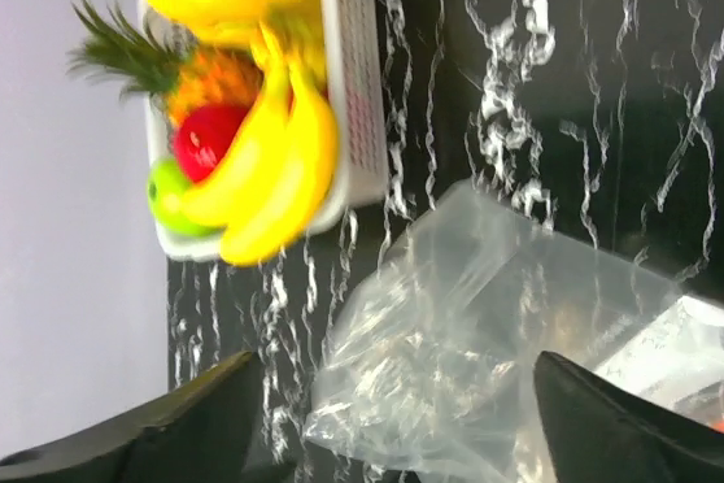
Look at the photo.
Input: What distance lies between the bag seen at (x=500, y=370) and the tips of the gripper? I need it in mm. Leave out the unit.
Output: 276
